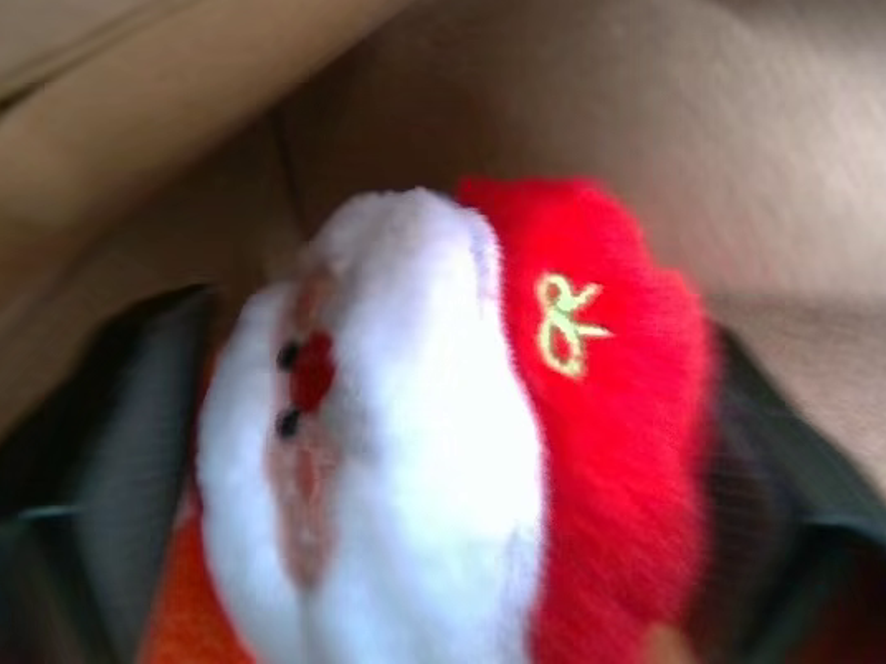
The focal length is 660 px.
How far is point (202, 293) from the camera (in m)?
0.091
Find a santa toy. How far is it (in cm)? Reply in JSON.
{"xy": [452, 428], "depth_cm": 6.4}
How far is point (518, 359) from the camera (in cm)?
6.9
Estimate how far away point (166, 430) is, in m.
0.072
